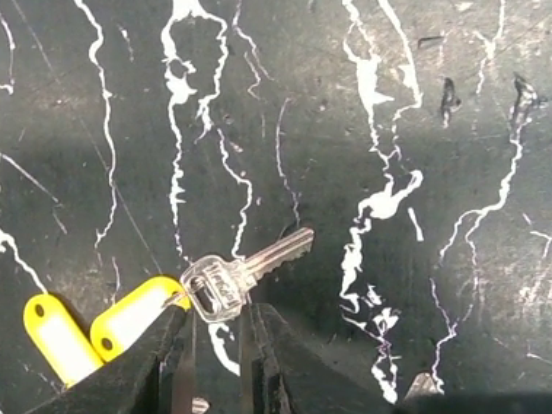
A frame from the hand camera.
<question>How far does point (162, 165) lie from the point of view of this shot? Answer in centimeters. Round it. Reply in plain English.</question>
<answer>From the lens, point (162, 165) is about 21 centimeters away.</answer>
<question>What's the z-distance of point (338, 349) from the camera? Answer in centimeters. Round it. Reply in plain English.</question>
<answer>In this image, the depth of point (338, 349) is roughly 20 centimeters.</answer>
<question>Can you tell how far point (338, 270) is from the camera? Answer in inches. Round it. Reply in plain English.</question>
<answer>Seen from the camera, point (338, 270) lies at a depth of 8 inches.</answer>
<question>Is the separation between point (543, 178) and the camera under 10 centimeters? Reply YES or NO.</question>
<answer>NO</answer>
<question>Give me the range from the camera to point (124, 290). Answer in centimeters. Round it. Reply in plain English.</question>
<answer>Seen from the camera, point (124, 290) lies at a depth of 22 centimeters.</answer>
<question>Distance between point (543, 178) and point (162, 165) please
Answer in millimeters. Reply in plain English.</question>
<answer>Measured in 3D, the distance from point (543, 178) to point (162, 165) is 126 millimeters.</answer>
